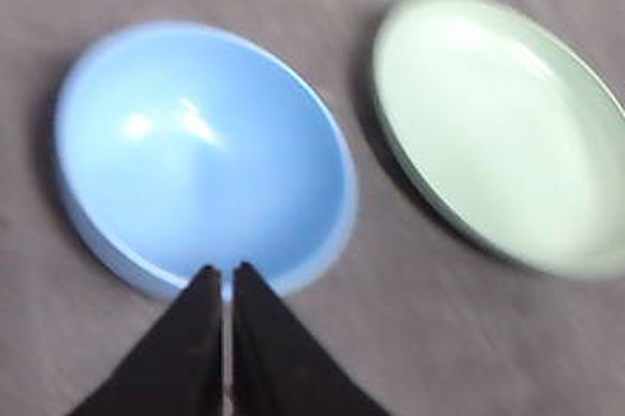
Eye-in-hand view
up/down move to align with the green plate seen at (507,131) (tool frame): down: 0.13 metres
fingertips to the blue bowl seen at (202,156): 0.28 metres
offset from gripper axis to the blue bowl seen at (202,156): left: 0.01 metres, down: 0.10 metres
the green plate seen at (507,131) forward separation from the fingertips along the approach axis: 0.37 metres
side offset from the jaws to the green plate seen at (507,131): right: 0.18 metres
